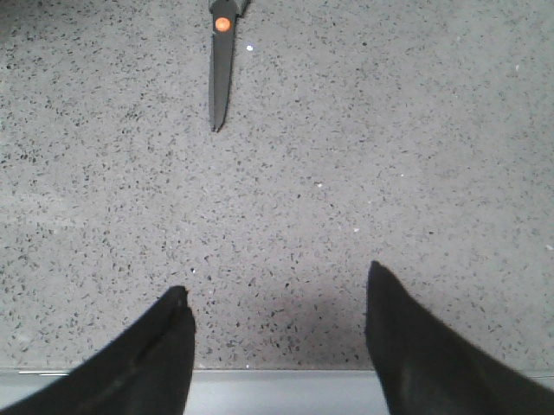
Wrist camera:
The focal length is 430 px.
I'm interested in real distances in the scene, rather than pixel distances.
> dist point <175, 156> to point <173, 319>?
It's about 17.0 cm.
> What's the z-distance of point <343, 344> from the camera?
It's about 22.1 cm away.
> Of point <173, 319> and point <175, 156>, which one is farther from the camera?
I'd go with point <175, 156>.
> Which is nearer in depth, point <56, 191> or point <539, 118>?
That would be point <56, 191>.
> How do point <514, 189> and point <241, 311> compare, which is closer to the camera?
Point <241, 311> is closest.
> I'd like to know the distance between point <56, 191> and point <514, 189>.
I get 27.3 cm.
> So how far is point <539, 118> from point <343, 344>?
About 21.1 cm apart.
